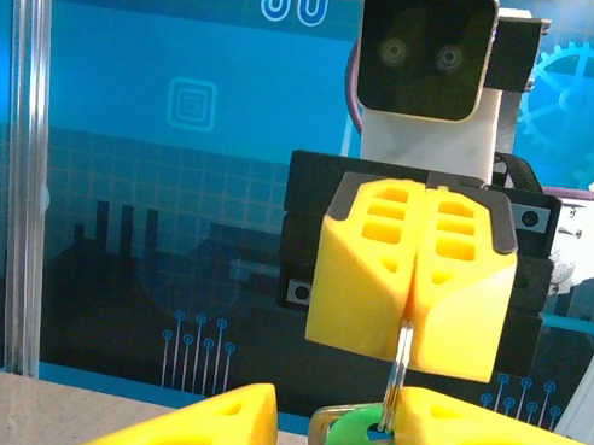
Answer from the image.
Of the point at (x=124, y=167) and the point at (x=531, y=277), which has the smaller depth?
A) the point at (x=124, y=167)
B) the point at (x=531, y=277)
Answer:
B
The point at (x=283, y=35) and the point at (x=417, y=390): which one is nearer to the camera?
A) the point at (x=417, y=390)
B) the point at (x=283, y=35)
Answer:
A
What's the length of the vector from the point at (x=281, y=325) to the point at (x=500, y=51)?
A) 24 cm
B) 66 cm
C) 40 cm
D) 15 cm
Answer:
B
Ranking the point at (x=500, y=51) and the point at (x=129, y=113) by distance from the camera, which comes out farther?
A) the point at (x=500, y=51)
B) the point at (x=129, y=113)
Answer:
B
